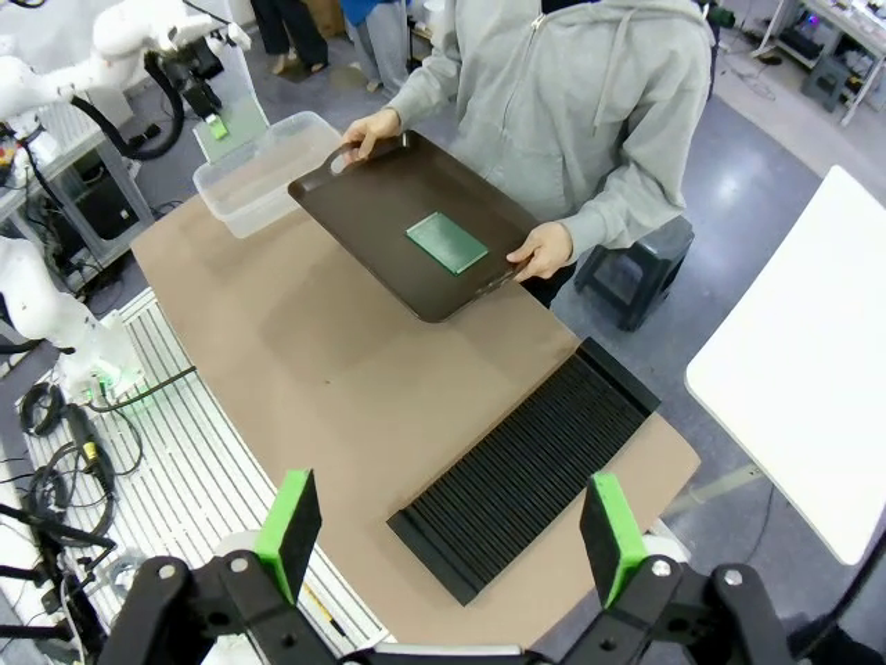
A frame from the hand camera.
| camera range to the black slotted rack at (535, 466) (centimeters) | 79.0 |
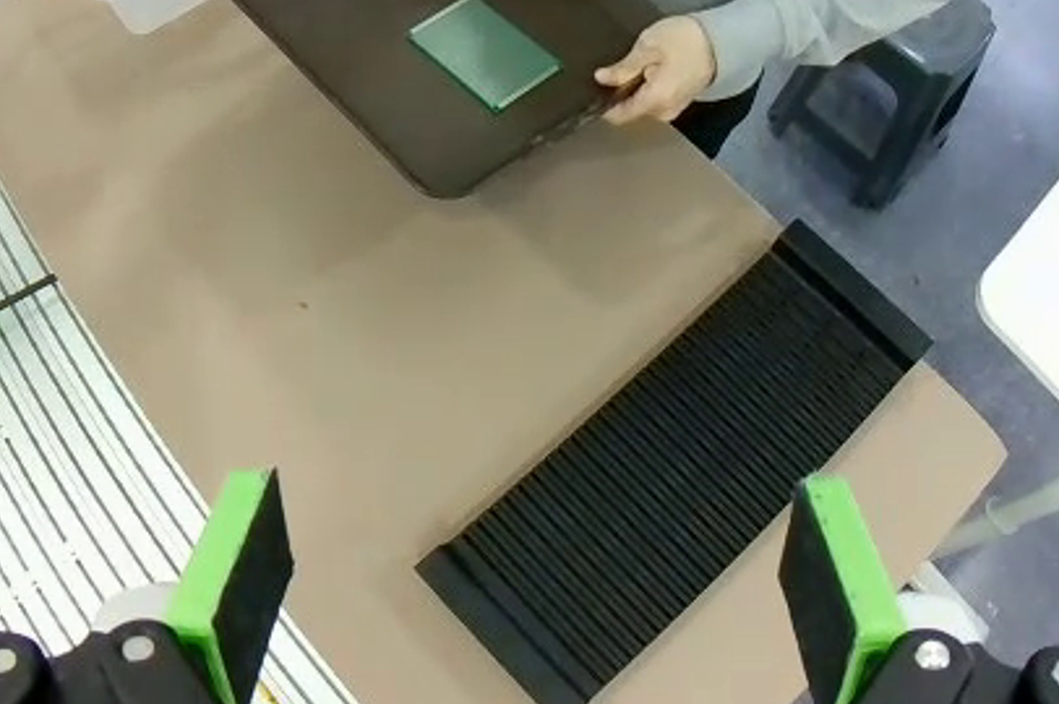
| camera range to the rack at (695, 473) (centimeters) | 78.6 |
